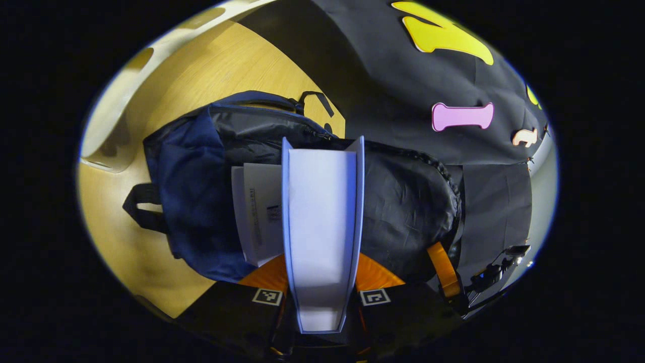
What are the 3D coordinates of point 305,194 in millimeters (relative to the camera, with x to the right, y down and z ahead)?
(-9, 7, 90)

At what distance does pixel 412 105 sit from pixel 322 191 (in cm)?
52.8

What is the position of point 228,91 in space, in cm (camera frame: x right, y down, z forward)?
(-18.1, -20.2, 22.0)

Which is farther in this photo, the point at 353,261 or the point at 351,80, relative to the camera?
the point at 351,80

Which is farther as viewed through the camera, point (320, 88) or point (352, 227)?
point (320, 88)

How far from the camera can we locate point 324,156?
3.58 inches

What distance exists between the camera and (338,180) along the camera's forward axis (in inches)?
3.59

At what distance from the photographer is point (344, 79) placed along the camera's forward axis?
15.14 inches

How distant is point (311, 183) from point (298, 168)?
12 mm

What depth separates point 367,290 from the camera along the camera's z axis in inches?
3.04

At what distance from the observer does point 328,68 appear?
1.140 feet

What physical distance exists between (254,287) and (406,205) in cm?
21.8

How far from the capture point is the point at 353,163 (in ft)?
0.301

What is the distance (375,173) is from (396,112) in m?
0.429

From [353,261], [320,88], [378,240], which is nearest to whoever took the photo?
[353,261]

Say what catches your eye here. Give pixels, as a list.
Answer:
- dark blue schoolbag [191, 191]
- wooden table [221, 65]
- white book [258, 217]

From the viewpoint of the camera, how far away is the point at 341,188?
3.59 inches

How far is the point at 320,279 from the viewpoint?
9.0 cm
